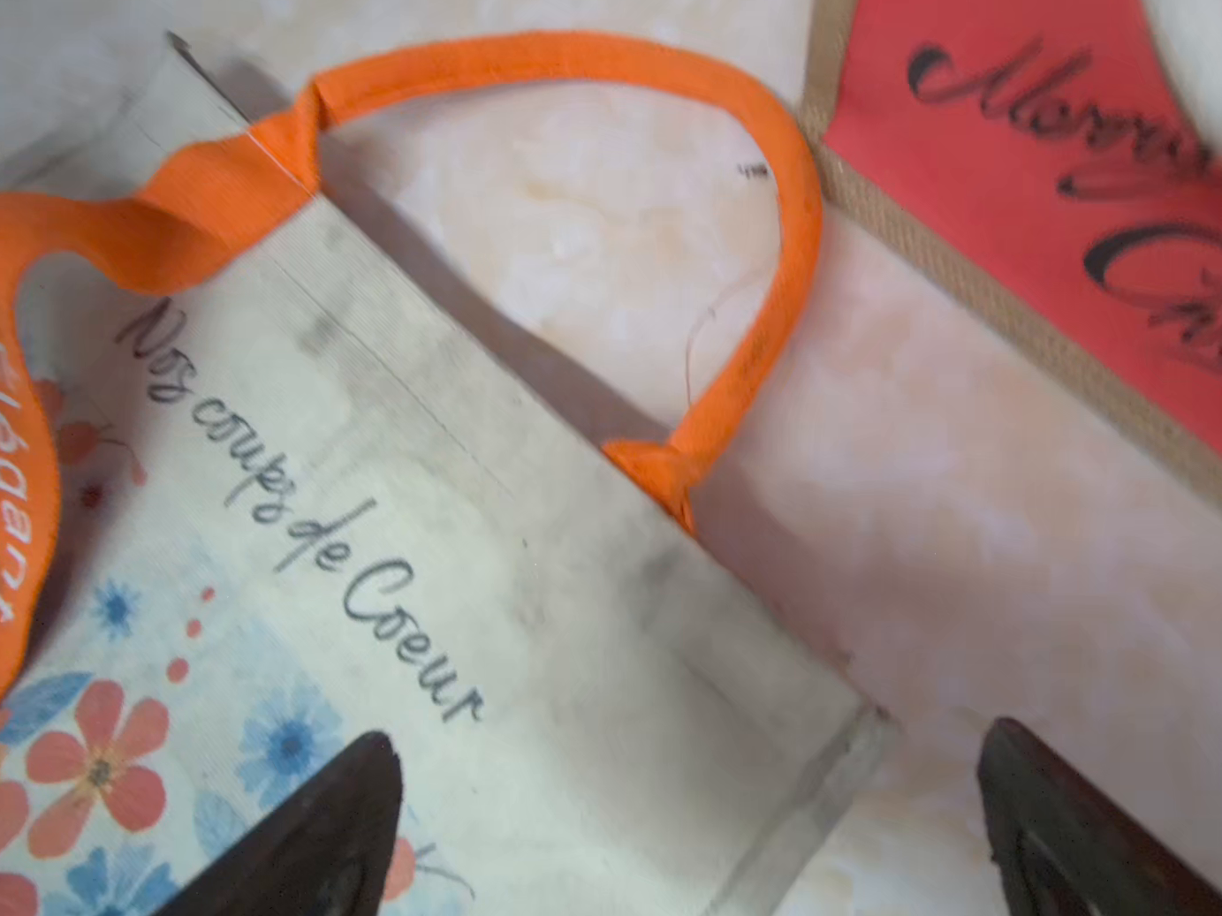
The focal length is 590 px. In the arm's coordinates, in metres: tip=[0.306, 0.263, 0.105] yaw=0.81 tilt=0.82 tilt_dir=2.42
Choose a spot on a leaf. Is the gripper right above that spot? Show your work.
Leaf: pixel (42, 700)
Going straight down, the gripper lands at: (704, 722)
Offset right in the picture ≈ -0.189 m
Offset up in the picture ≈ 0.003 m
Picture right, in the arm's axes = (cos(yaw), sin(yaw)) = (cos(0.81), sin(0.81)) = (0.689, 0.724)
Picture up, in the arm's axes = (-sin(yaw), cos(yaw)) = (-0.724, 0.689)
Move = offset right × picture right + offset up × picture up = -0.189 × (0.689, 0.724) + 0.003 × (-0.724, 0.689) = (-0.132, -0.135) m
Goal = tip + move = (0.306, 0.263) + (-0.132, -0.135) = (0.174, 0.128) m
Length of the move = √((-0.132)² + (-0.135)²) = 0.189 m
Lined up (within 0.02 m)? 0.189 ≥ 0.02, so no
